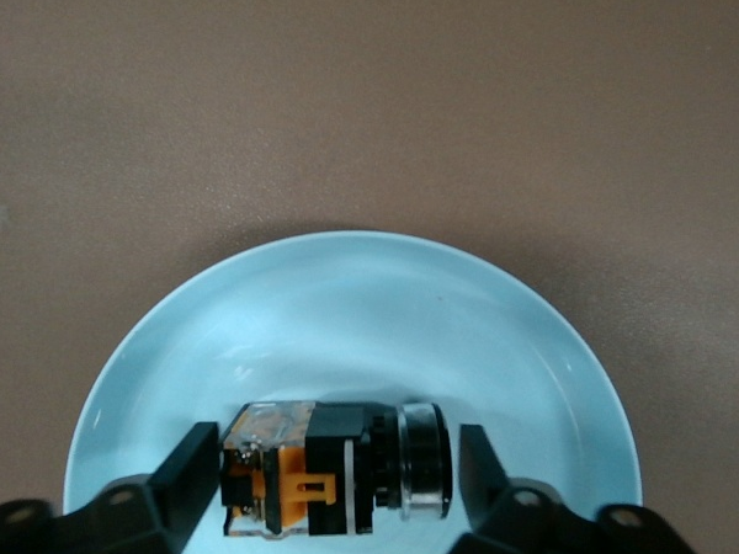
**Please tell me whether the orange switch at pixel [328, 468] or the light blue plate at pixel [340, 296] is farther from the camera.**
light blue plate

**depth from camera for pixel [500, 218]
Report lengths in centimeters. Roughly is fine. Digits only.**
17

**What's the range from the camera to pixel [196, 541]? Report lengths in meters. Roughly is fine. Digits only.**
0.17

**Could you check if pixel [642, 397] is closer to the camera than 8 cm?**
No.

